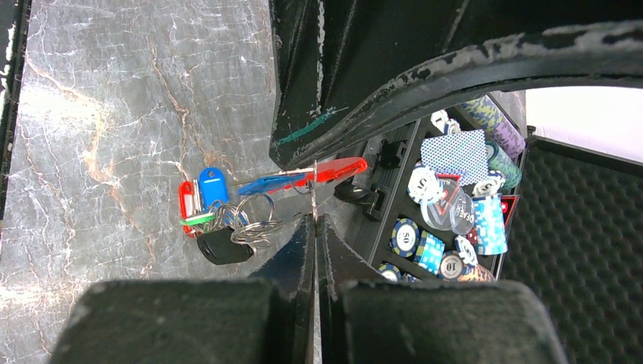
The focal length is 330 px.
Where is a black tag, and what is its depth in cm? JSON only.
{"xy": [224, 252], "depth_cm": 28.1}
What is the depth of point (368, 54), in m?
0.085
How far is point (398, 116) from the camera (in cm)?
9.3
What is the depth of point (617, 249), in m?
0.429
